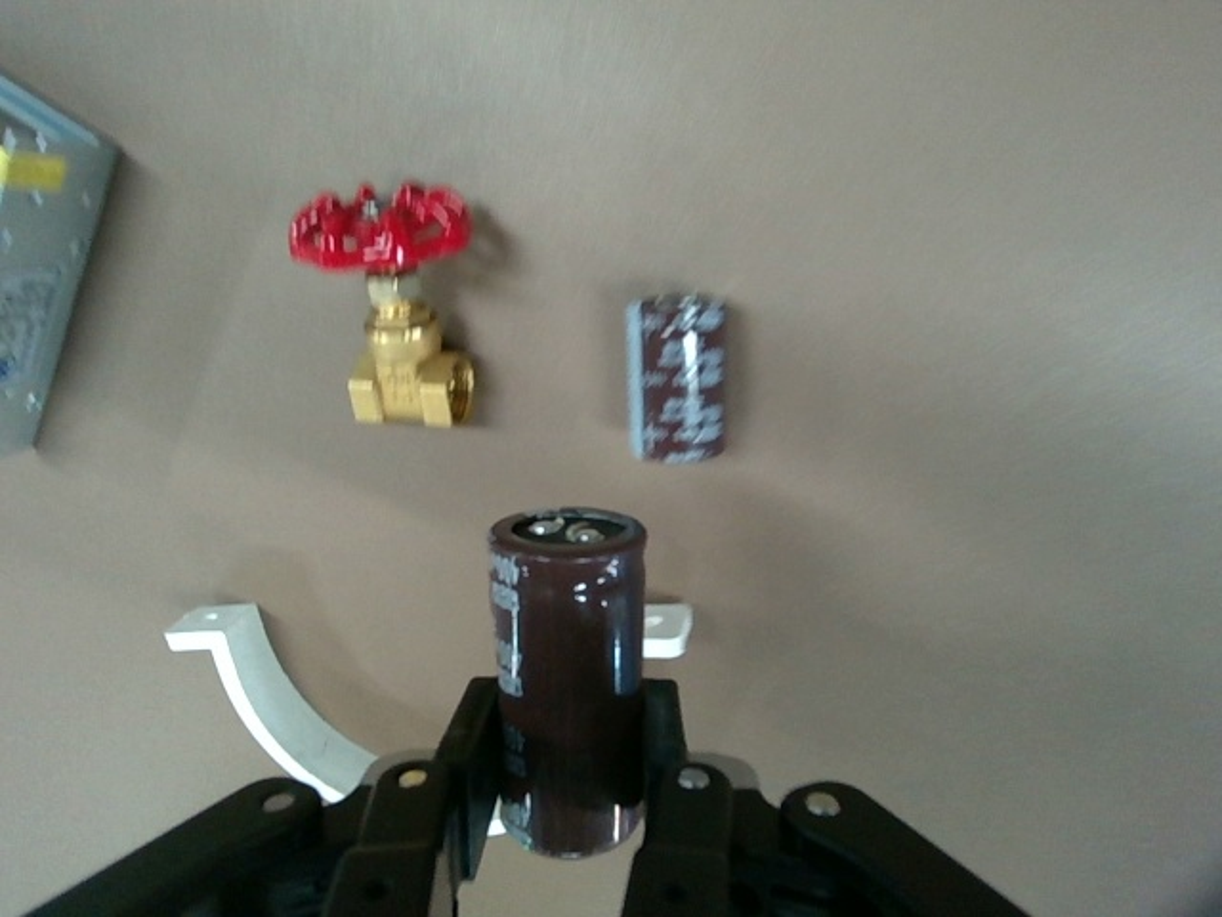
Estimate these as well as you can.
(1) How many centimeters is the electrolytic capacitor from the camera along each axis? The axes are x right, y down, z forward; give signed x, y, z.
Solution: (-0.9, 3.8, 13.2)
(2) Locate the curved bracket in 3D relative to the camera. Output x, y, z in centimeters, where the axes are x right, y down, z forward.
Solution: (-14.2, 8.8, 29.1)
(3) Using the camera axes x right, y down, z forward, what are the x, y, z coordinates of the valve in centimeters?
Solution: (-6.8, -4.9, 22.5)
